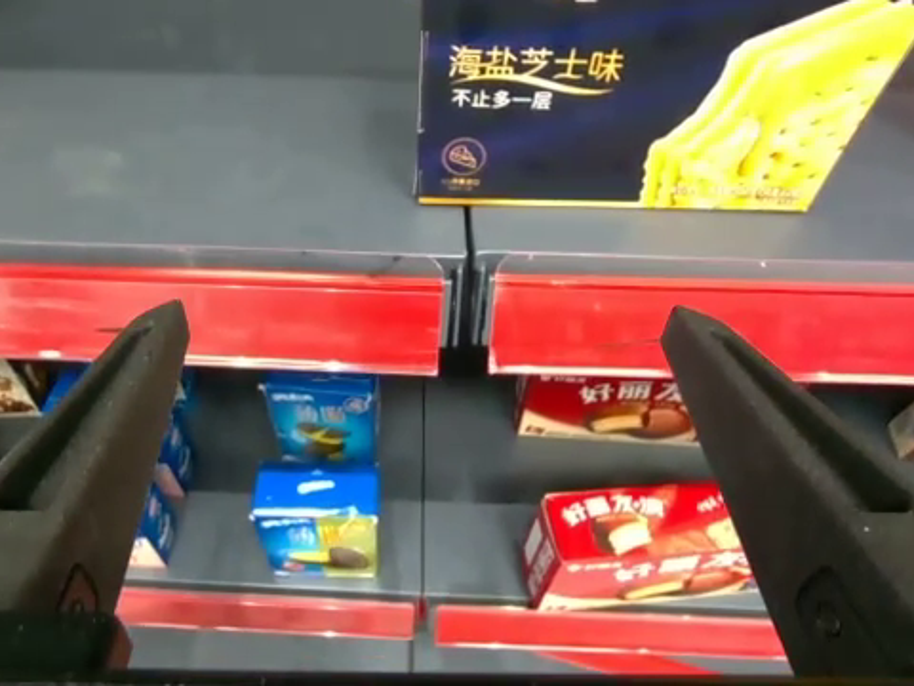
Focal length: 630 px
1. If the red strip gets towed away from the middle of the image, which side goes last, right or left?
Right
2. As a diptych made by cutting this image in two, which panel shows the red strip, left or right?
Left
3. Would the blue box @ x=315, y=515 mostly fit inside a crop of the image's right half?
No
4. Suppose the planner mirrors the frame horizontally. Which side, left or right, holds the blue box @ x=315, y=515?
Right
